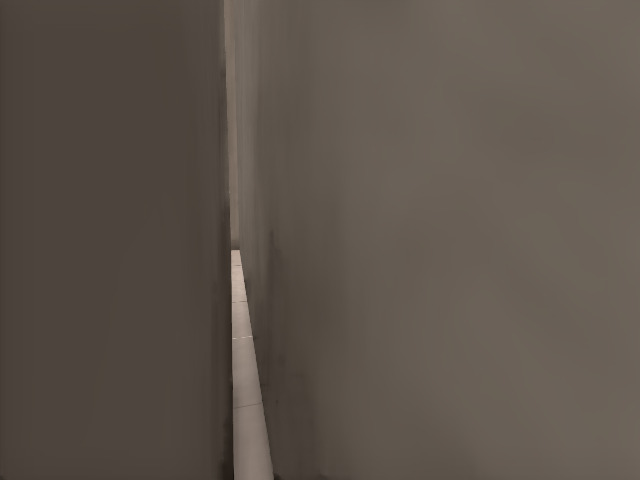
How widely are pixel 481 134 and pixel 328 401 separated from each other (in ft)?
0.907

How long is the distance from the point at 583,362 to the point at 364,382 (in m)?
0.154

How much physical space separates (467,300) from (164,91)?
11.8 cm

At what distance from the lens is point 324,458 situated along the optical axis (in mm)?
312

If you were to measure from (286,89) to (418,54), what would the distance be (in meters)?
0.364

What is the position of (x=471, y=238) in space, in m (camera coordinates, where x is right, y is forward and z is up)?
(0.058, 0.113, 0.001)

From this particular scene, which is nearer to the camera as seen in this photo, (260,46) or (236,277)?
(260,46)

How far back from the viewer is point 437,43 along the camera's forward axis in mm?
128

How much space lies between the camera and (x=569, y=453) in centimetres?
8.1

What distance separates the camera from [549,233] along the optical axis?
0.085m

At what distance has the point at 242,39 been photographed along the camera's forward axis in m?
1.669

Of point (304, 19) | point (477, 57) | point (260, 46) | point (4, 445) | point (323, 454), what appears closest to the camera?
point (4, 445)

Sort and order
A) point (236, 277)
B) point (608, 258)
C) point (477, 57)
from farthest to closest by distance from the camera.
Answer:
point (236, 277) → point (477, 57) → point (608, 258)

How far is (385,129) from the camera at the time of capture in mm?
172

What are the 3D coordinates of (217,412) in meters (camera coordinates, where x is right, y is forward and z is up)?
(-0.071, 0.205, -0.119)

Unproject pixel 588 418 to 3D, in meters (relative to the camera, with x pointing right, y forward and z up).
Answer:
(0.070, 0.077, -0.046)

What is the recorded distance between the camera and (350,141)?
0.223 metres

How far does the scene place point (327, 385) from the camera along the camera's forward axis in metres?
0.295

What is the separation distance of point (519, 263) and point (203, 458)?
0.134 meters

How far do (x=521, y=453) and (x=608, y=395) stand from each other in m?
0.038

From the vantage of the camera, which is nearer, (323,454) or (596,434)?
(596,434)

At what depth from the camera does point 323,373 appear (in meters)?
0.308

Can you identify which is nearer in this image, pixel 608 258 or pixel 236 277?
pixel 608 258
